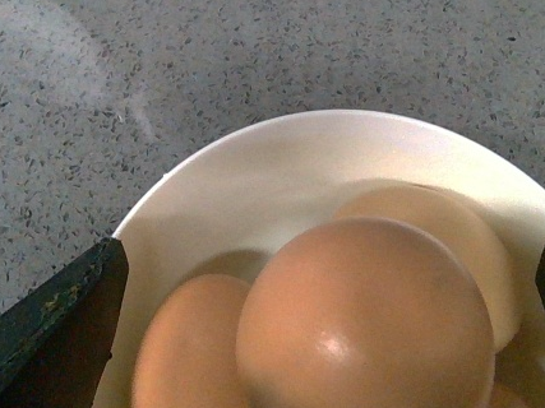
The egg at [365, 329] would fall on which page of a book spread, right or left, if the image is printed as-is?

right

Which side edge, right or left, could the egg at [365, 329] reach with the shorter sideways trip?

right

